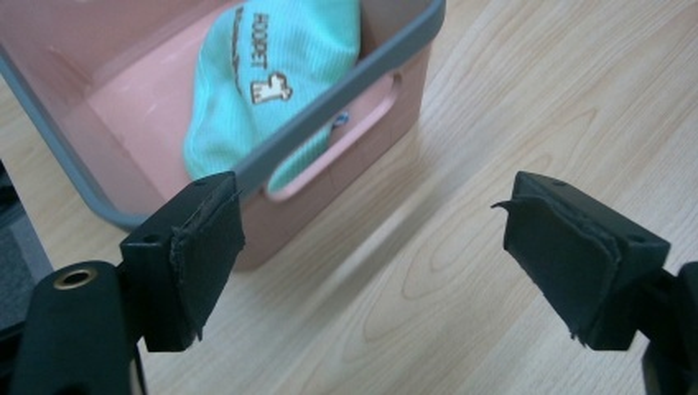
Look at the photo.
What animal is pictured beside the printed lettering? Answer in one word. Dog
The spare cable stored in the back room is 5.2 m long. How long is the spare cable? 5.2 m long
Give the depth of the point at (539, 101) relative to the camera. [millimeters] Around 239 mm.
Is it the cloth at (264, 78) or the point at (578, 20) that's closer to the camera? The cloth at (264, 78).
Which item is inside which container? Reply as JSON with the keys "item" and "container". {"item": "turquoise cloth", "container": "pink bin with a grey rim"}
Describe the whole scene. The two dark jaws of a gripper are open above a light wood-grain surface. At the upper left is a pink plastic bin with a grey rim and a slot in its side, holding a ribbed turquoise fabric item. The surface between the jaws is empty.
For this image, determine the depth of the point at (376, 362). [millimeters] Around 180 mm.
